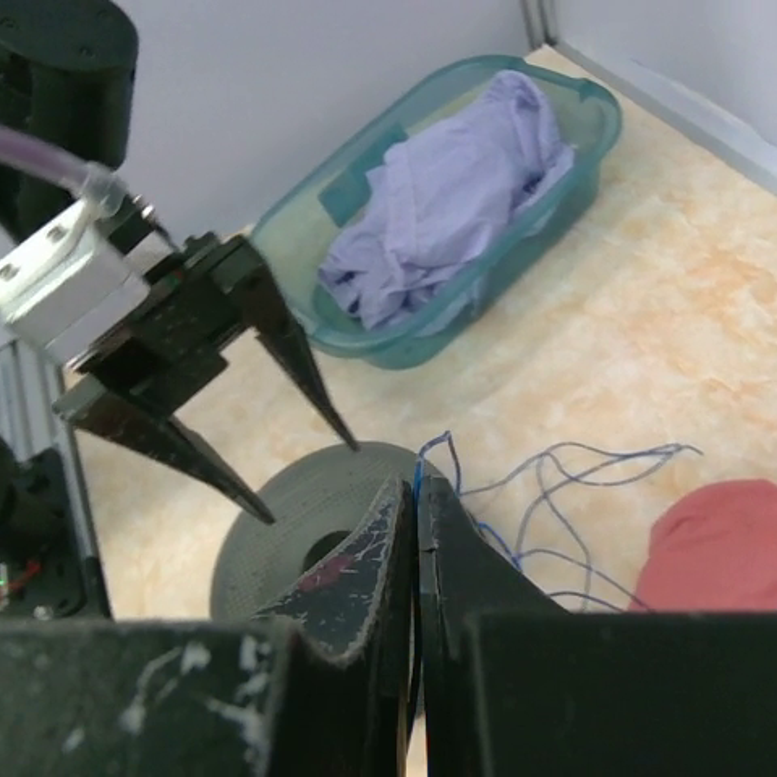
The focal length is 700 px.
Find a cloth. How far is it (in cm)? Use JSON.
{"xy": [471, 170], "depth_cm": 65.5}
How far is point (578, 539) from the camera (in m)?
0.518
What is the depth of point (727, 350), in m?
0.569
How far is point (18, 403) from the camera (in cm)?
79.3
